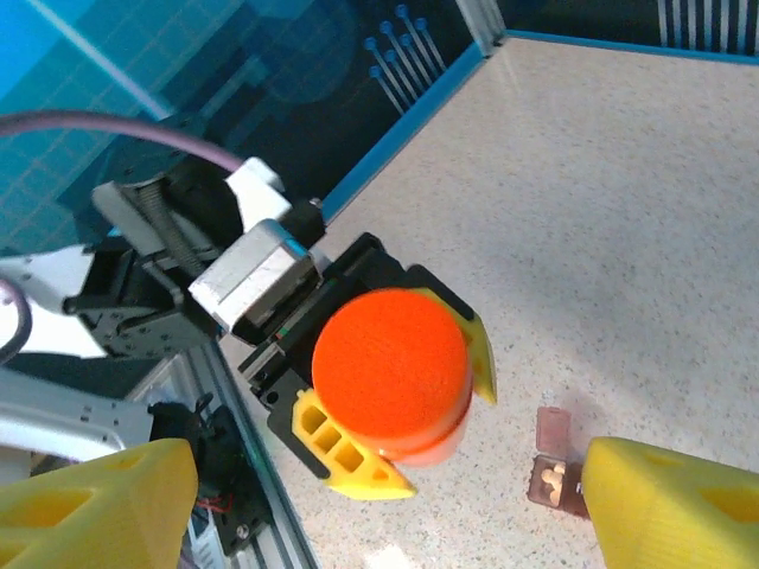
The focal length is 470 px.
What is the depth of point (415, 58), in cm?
79.5
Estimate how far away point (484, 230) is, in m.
0.583
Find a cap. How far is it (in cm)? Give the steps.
Position in the image: (389, 360)
Edge pixels: (331, 316), (464, 425)
Size in the image = sqrt((464 - 331)^2 + (425 - 316)^2) = 172 px
Real size: about 5.7 cm
Depth = focal length * real size / size in the image = 470 * 5.7 / 172 = 15.6 cm
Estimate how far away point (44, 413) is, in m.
0.418
